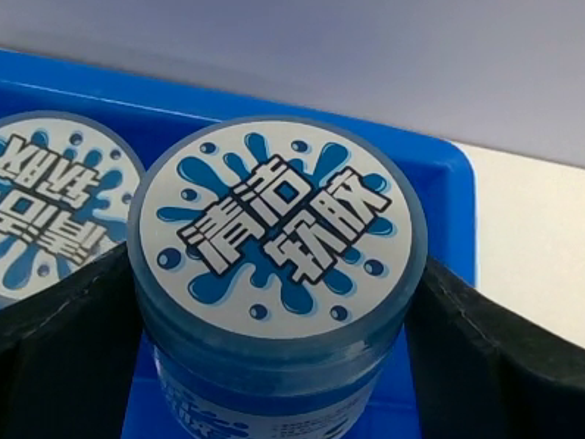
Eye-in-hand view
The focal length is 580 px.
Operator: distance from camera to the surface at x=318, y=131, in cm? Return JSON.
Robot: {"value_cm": 13.2}
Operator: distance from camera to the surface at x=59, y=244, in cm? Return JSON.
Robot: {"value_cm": 17.4}
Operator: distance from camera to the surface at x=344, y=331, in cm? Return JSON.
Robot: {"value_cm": 10.6}
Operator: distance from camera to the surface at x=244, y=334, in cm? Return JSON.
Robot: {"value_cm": 10.4}
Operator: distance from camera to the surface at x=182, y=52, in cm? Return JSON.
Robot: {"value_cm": 25.3}
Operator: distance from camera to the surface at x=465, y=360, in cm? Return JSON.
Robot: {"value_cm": 9.2}
